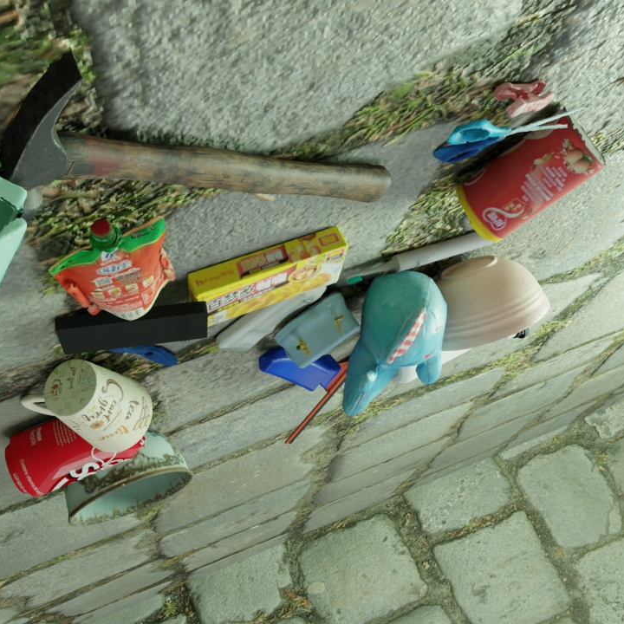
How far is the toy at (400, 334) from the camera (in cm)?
89.1
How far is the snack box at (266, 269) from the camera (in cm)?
75.8
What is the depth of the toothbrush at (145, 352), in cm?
81.2
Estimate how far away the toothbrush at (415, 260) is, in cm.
87.2
